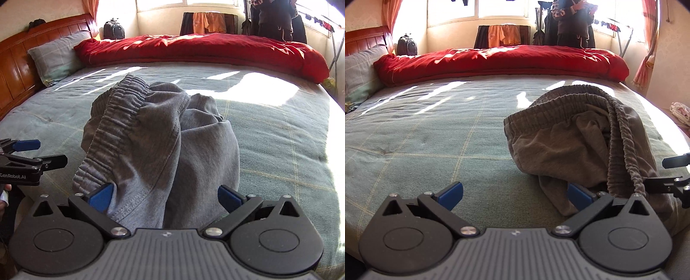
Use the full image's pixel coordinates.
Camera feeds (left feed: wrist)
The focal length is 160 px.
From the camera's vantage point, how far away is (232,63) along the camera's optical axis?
691mm

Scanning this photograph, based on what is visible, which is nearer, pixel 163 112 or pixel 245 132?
pixel 163 112

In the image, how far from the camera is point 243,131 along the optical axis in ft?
0.973

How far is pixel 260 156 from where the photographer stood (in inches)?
9.60

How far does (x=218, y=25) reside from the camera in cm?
130.5

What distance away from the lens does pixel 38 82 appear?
0.855 metres

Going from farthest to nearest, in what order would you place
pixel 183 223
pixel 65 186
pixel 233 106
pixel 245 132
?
1. pixel 233 106
2. pixel 245 132
3. pixel 65 186
4. pixel 183 223

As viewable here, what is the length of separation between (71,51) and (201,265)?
4.815ft

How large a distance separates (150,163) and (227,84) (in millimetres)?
462

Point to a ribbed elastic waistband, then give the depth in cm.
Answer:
(120, 120), 16.3 cm

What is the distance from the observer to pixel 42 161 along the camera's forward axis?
0.151 meters

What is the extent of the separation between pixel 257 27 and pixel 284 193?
159.2cm

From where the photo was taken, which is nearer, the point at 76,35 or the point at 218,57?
the point at 218,57

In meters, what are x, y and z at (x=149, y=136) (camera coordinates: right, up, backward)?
(-0.018, 0.012, -0.161)

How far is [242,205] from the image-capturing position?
0.075m

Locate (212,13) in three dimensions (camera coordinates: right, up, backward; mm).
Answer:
(499, 1483, -1247)

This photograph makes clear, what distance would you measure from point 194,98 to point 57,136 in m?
0.359

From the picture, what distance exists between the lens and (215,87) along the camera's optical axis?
469 mm
